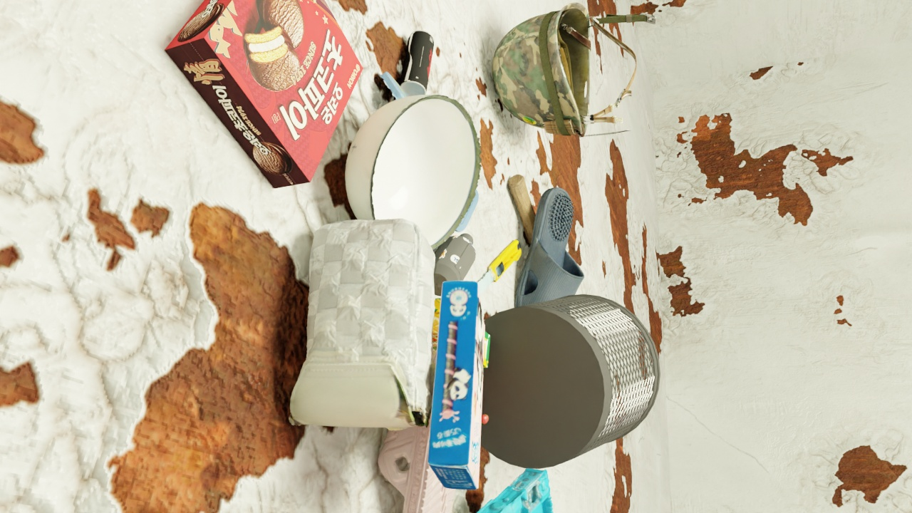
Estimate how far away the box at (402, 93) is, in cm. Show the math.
Edges: (387, 72), (464, 230)
Real span ≈ 20.4 cm
Apparent span = √((464 − 387)² + (230 − 72)²) = 176 px
Focal length ≈ 650 px
Distance from the camera = focal length × real span / apparent span = 650 × 20.4 / 176 = 75.3 cm
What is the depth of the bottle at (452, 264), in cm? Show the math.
Edges: (470, 235), (436, 294)
Real span ≈ 8.2 cm
Apparent span = √((470 − 436)² + (294 − 235)²) = 68 px
Distance from the camera = focal length × real span / apparent span = 650 × 8.2 / 68 = 78.4 cm
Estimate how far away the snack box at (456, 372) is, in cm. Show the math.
Edges: (463, 281), (452, 489)
Real span ≈ 17.4 cm
Apparent span = √((463 − 452)² + (489 − 281)²) = 208 px
Distance from the camera = focal length × real span / apparent span = 650 × 17.4 / 208 = 54.4 cm
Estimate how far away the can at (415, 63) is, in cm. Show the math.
Edges: (422, 31), (411, 96)
Real span ≈ 7.7 cm
Apparent span = √((422 − 411)² + (96 − 31)²) = 66 px
Distance from the camera = focal length × real span / apparent span = 650 × 7.7 / 66 = 75.8 cm
